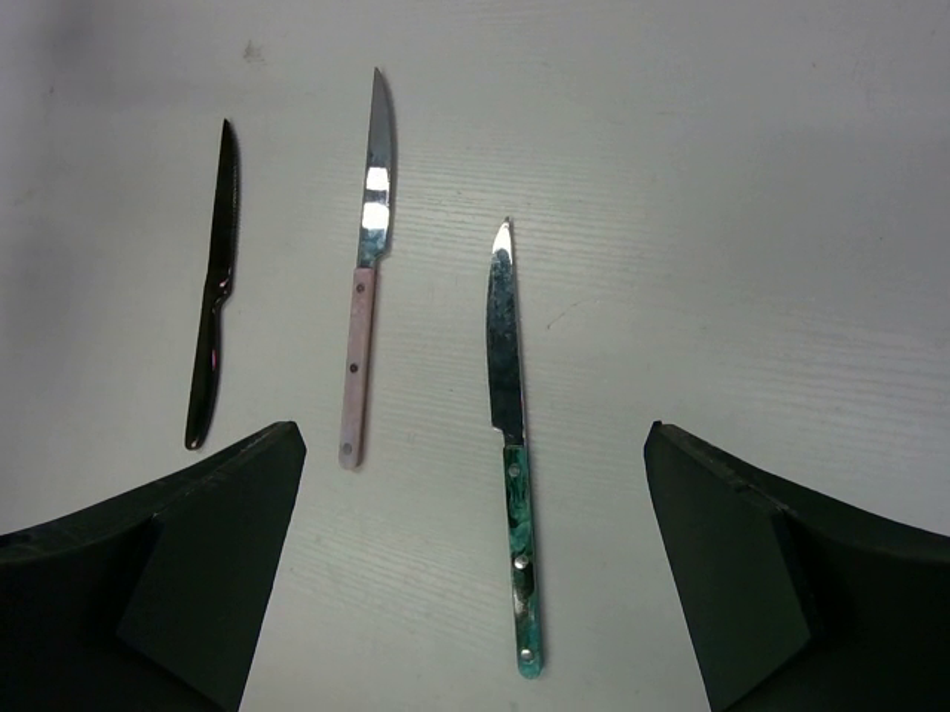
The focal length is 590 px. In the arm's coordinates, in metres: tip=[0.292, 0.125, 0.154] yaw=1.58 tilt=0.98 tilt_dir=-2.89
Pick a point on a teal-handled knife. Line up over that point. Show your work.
Teal-handled knife: pixel (502, 340)
Going straight down, the gripper lands at: (577, 418)
Error right in the picture ≈ -0.038 m
Error up in the picture ≈ 0.040 m
Picture right, in the arm's axes = (cos(yaw), sin(yaw)) = (cos(1.58), sin(1.58)) = (-0.009, 1.000)
Picture up, in the arm's axes = (-sin(yaw), cos(yaw)) = (-1.000, -0.009)
Move = error right × picture right + error up × picture up = -0.038 × (-0.009, 1.000) + 0.040 × (-1.000, -0.009) = (-0.040, -0.038) m
New position = tip + move = (0.292, 0.125) + (-0.040, -0.038) = (0.252, 0.087) m
Length of the move = √((-0.040)² + (-0.038)²) = 0.055 m
Already lined up (within 0.02 m)? 0.055 ≥ 0.02, so no
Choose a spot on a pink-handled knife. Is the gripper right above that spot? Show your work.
Pink-handled knife: pixel (380, 149)
Going straight down, the gripper lands at: (577, 418)
Error right in the picture ≈ -0.111 m
Error up in the picture ≈ 0.156 m
Picture right, in the arm's axes = (cos(yaw), sin(yaw)) = (cos(1.58), sin(1.58)) = (-0.009, 1.000)
Picture up, in the arm's axes = (-sin(yaw), cos(yaw)) = (-1.000, -0.009)
Move = error right × picture right + error up × picture up = -0.111 × (-0.009, 1.000) + 0.156 × (-1.000, -0.009) = (-0.155, -0.112) m
New position = tip + move = (0.292, 0.125) + (-0.155, -0.112) = (0.137, 0.013) m
Length of the move = √((-0.155)² + (-0.112)²) = 0.191 m
Lined up (within 0.02 m)? 0.191 ≥ 0.02, so no
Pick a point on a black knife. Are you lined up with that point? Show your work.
Black knife: pixel (218, 281)
Going straight down, the gripper lands at: (577, 418)
Error right in the picture ≈ -0.228 m
Error up in the picture ≈ 0.087 m
Picture right, in the arm's axes = (cos(yaw), sin(yaw)) = (cos(1.58), sin(1.58)) = (-0.009, 1.000)
Picture up, in the arm's axes = (-sin(yaw), cos(yaw)) = (-1.000, -0.009)
Move = error right × picture right + error up × picture up = -0.228 × (-0.009, 1.000) + 0.087 × (-1.000, -0.009) = (-0.085, -0.229) m
New position = tip + move = (0.292, 0.125) + (-0.085, -0.229) = (0.207, -0.104) m
Length of the move = √((-0.085)² + (-0.229)²) = 0.244 m
Lined up (within 0.02 m)? 0.244 ≥ 0.02, so no
